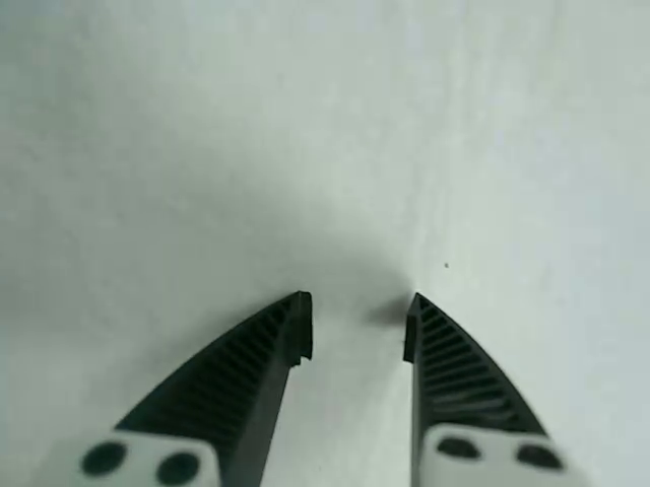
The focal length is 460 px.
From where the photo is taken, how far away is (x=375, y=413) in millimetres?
131

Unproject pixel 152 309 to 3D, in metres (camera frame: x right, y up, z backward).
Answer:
(-0.047, -0.017, -0.116)

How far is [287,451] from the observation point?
0.129 m

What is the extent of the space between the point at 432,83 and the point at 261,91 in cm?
4.2

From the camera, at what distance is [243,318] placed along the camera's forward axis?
0.394 ft

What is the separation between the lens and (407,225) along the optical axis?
121 millimetres

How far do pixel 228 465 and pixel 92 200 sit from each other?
7.1cm

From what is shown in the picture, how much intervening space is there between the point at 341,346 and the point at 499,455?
0.058m

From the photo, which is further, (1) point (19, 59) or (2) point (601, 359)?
(2) point (601, 359)

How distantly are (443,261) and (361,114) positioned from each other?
0.045 meters

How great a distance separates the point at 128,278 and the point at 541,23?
12.1 cm

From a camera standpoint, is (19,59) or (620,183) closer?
(19,59)

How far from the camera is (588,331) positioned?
5.29 inches

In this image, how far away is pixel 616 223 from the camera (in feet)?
0.423

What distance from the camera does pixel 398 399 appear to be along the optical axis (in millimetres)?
131

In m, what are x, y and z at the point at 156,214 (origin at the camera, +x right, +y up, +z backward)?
(-0.044, 0.007, -0.112)

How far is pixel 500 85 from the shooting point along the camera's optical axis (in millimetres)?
117

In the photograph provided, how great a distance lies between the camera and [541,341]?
0.437 ft

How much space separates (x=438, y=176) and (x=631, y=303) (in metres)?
0.071

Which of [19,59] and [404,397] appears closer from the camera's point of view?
[19,59]

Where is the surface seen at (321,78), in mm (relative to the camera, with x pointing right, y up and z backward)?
(-4, 40, -111)
